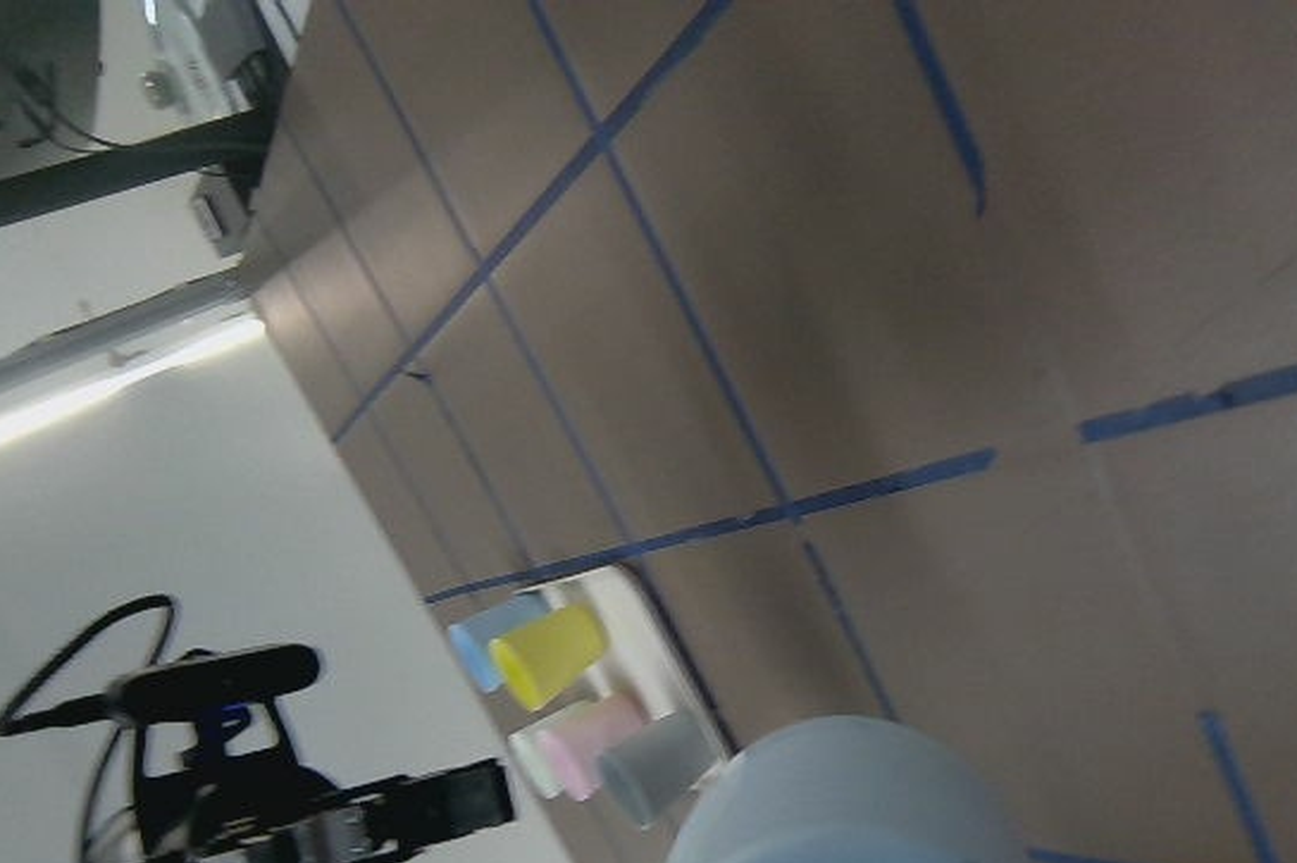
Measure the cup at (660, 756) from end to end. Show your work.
Physical span: about 9.4 cm
Endpoints: (616, 798), (698, 722)
Apparent span = sqrt((698 - 616)^2 + (798 - 722)^2) = 112 px
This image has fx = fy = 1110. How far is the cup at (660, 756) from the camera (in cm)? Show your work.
Depth = focal length * physical span / apparent span = 1110 * 9.4 / 112 = 93.2 cm
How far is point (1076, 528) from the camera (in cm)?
49.8
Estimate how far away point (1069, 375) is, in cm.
45.7
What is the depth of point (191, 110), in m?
1.311
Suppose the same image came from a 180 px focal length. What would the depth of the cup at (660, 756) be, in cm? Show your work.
Depth = focal length * physical span / apparent span = 180 * 9.4 / 112 = 15.1 cm
